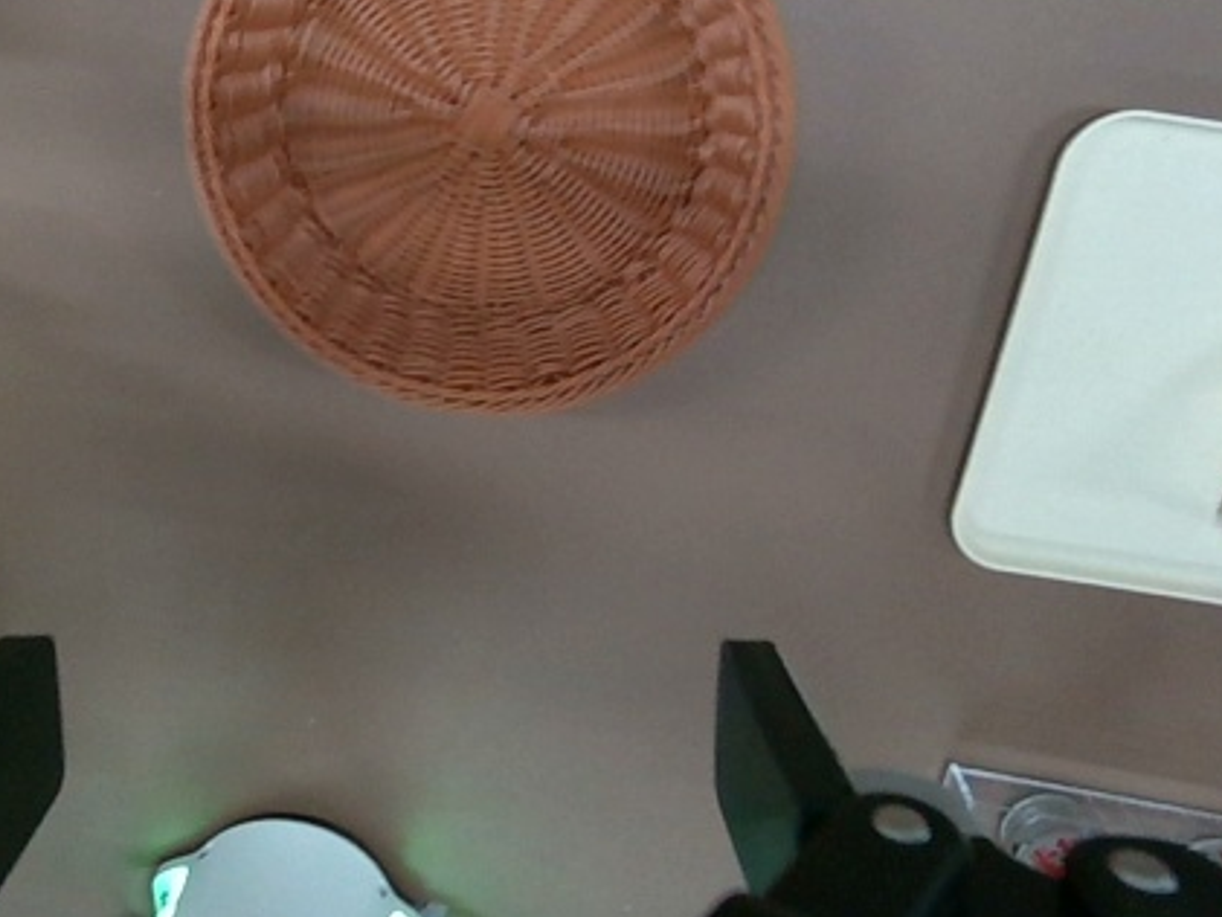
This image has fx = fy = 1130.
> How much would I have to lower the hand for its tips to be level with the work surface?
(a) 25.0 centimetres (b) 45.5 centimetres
b
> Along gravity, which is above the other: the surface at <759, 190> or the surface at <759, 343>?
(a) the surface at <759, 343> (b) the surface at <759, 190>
b
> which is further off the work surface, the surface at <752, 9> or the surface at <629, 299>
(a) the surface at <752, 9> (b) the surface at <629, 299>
a
